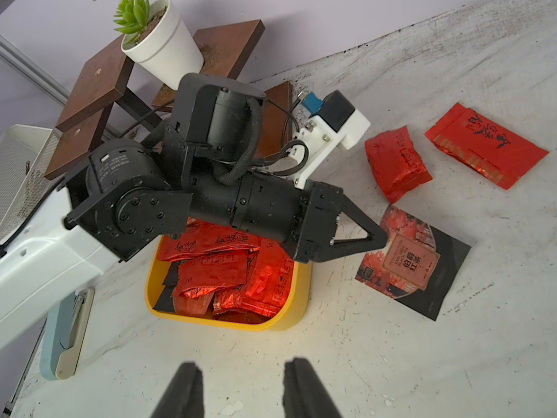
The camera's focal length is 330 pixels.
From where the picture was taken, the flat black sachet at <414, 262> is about 353 millimetres away.
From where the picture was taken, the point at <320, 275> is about 432 millimetres away.
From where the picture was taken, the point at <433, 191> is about 414 millimetres away.
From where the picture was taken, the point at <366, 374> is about 364 millimetres away.
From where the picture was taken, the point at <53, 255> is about 216 millimetres away.
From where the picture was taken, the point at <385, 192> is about 427 millimetres away.
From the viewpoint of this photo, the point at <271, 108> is 585 millimetres away.
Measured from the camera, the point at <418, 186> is 424 millimetres away.
